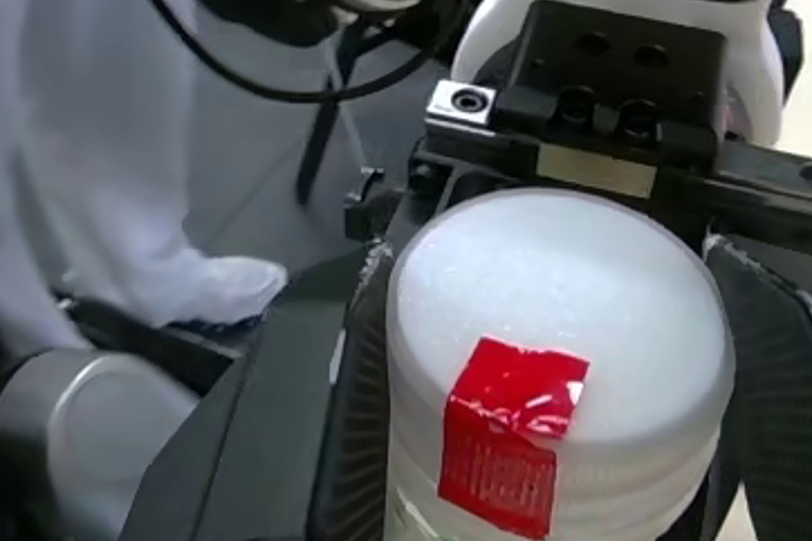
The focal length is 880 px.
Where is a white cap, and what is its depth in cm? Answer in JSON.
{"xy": [546, 270], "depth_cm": 9.6}
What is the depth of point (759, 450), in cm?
8.6
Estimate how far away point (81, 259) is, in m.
1.077
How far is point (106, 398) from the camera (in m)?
0.429
